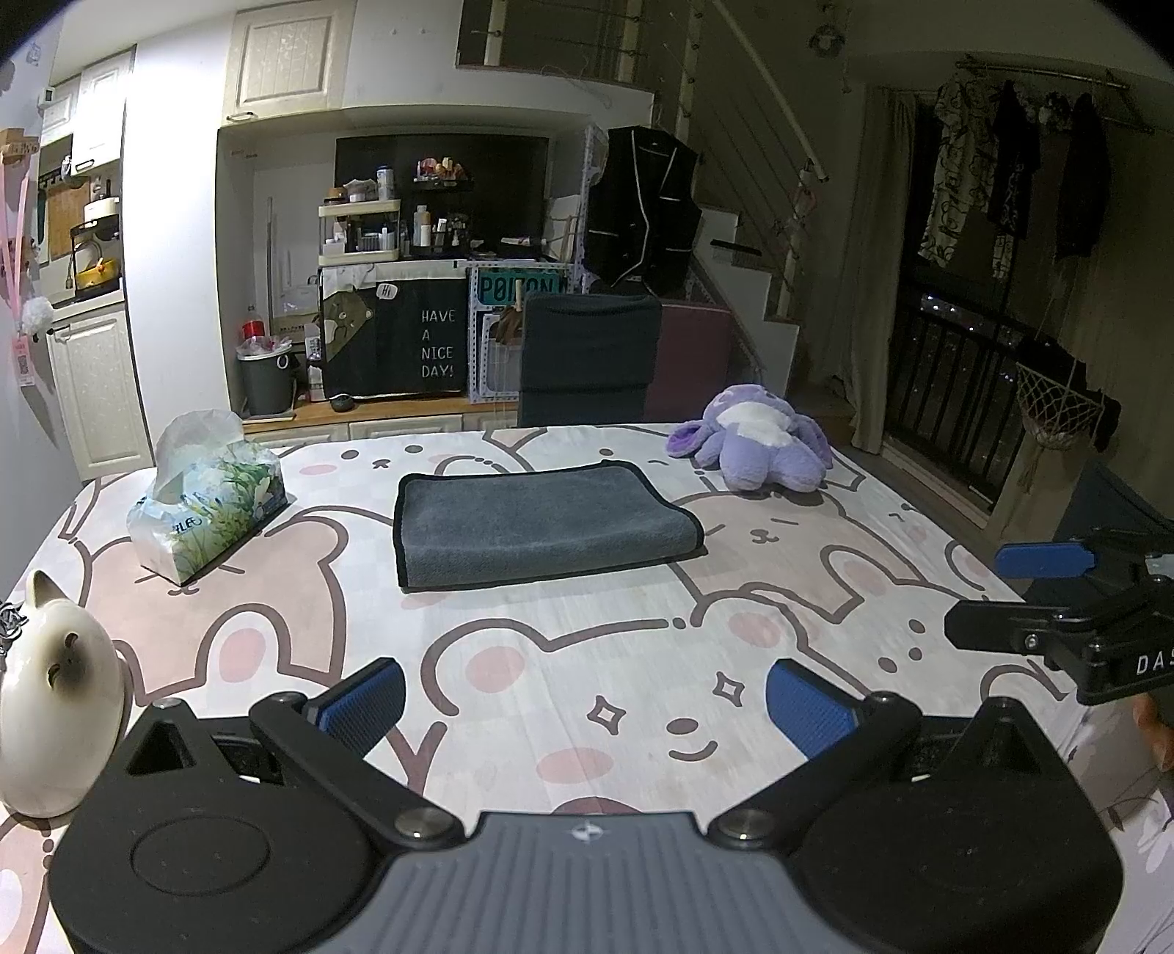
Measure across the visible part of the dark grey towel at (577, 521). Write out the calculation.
True size ≈ 30.2 cm
Edge pixels: (394, 534), (692, 514)
Apparent size = √((692 − 394)² + (534 − 514)²) = 299 px
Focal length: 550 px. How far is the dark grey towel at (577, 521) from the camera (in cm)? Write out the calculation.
Distance from the camera = focal length × true size ÷ apparent size = 550 × 30.2 ÷ 299 = 55.6 cm
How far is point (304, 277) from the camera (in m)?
2.057
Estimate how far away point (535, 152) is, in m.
2.036
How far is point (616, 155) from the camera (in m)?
1.733
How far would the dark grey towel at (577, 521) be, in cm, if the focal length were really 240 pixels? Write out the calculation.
Distance from the camera = focal length × true size ÷ apparent size = 240 × 30.2 ÷ 299 = 24.2 cm
